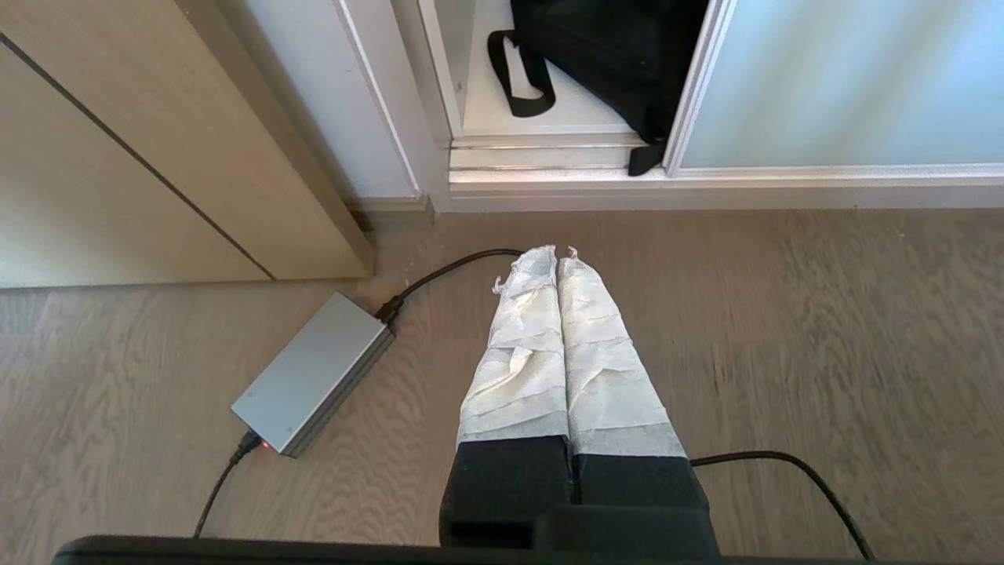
- physical length of the grey power adapter seen at (291, 401): 21.8 centimeters
- width of the grey power adapter seen at (291, 401): 11.5 centimeters
- measured distance the bag seen at (618, 41) to the grey power adapter seen at (291, 401): 71.4 centimeters
- the bag seen at (618, 41) depth (from camera): 77.5 centimeters
